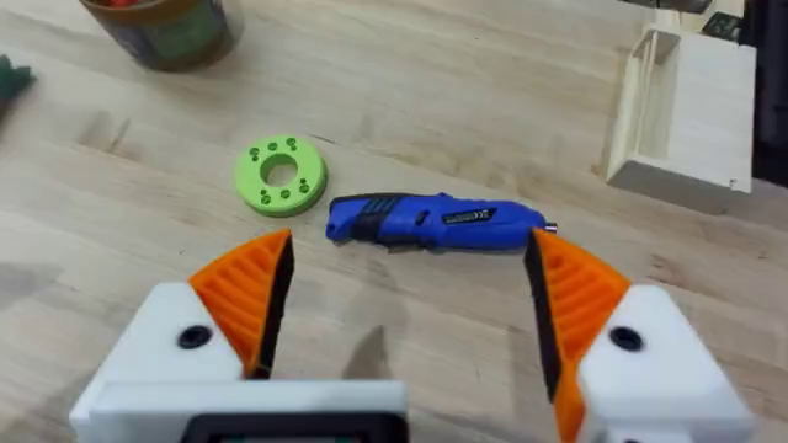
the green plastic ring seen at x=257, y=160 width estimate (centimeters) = 9
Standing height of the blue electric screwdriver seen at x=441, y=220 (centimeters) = 4
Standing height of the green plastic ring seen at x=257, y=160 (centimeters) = 2
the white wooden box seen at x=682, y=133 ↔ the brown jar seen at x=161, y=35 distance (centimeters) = 54
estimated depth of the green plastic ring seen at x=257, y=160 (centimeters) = 46
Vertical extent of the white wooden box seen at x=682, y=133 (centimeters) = 5
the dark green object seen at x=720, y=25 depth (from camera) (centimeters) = 51
